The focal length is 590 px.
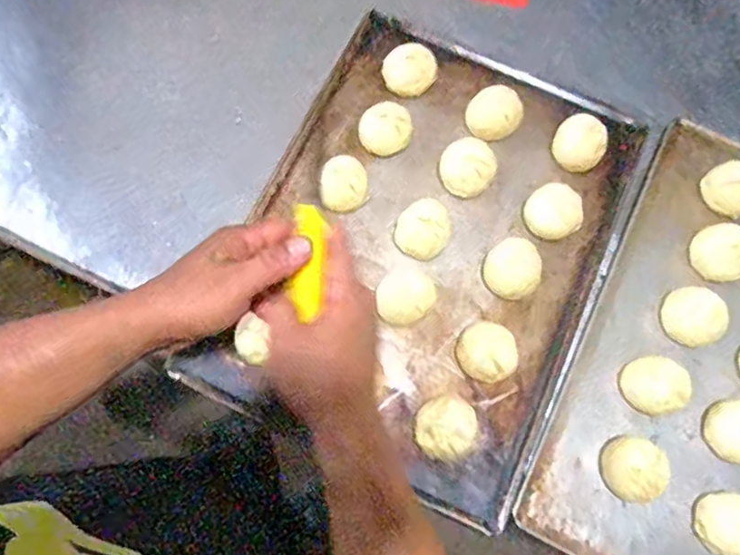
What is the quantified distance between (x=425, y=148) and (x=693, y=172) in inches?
11.01

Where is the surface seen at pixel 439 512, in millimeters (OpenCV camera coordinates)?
(61, 207, 524)

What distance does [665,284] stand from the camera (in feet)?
1.962

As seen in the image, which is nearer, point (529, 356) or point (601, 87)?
point (529, 356)

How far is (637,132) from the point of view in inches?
25.38

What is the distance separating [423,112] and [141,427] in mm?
420

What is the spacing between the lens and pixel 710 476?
1.801 ft

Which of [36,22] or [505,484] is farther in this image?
[36,22]

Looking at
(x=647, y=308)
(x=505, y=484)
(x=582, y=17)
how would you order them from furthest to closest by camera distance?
(x=582, y=17), (x=647, y=308), (x=505, y=484)

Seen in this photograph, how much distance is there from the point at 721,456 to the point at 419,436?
273 mm

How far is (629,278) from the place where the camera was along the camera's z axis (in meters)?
0.599

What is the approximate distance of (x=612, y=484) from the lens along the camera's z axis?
513 millimetres

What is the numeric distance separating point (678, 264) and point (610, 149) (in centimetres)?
13.6

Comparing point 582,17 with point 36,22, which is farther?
point 582,17

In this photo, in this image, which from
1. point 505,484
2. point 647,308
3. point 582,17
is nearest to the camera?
point 505,484

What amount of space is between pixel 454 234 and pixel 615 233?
0.164 meters

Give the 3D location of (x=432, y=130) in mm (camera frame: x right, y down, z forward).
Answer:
(66, -157, 633)

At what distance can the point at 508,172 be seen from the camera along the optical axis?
2.055 ft

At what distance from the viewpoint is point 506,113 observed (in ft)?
1.981

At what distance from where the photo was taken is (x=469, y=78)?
665 mm

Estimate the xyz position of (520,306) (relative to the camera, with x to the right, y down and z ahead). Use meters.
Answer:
(0.146, 0.029, 0.584)

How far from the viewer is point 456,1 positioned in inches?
28.21

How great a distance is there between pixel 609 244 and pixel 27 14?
66.9cm
